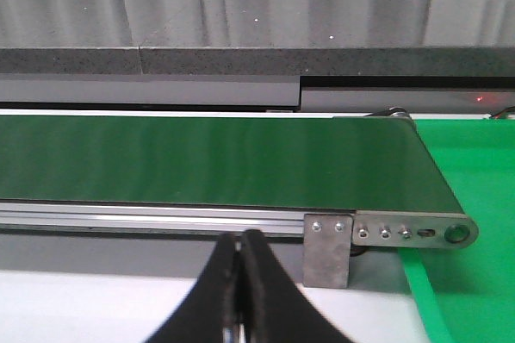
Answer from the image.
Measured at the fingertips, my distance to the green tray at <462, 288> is 10.8 inches.
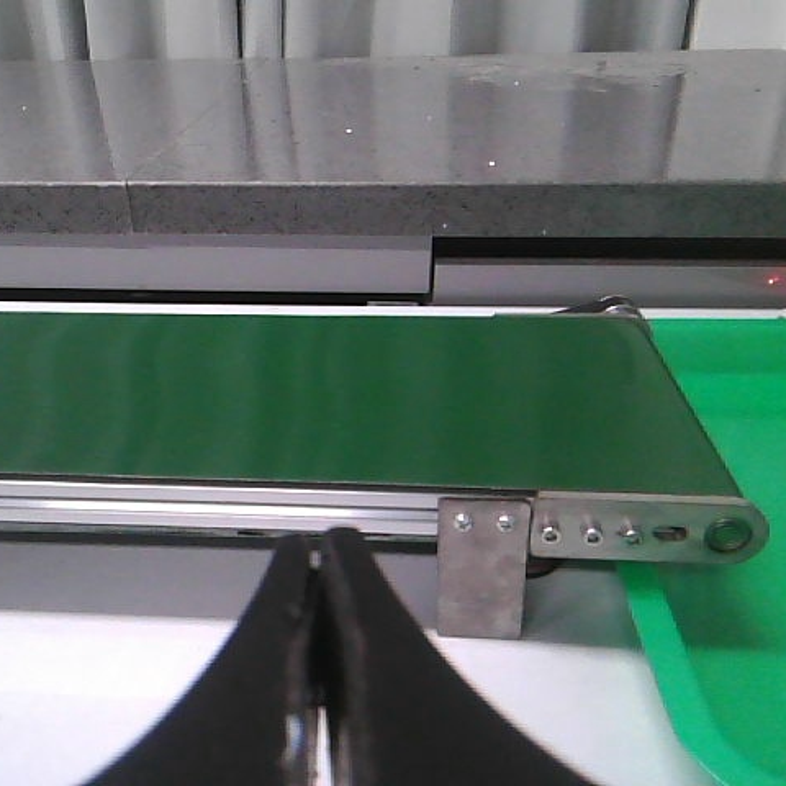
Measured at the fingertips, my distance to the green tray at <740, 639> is 10.8 inches.
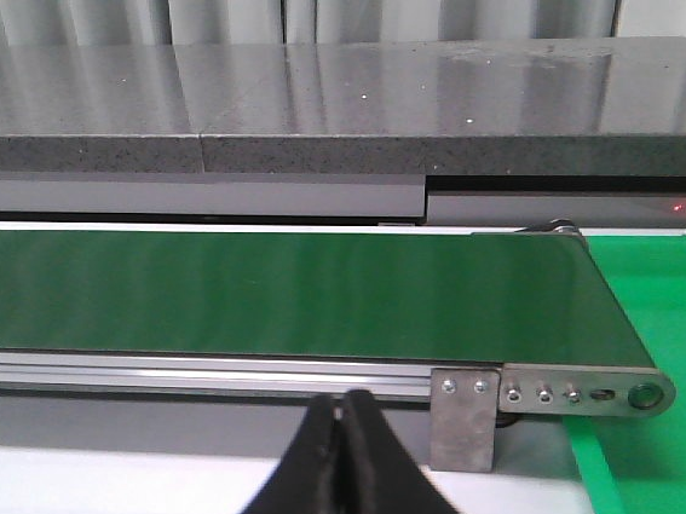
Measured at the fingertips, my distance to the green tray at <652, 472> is 10.8 inches.
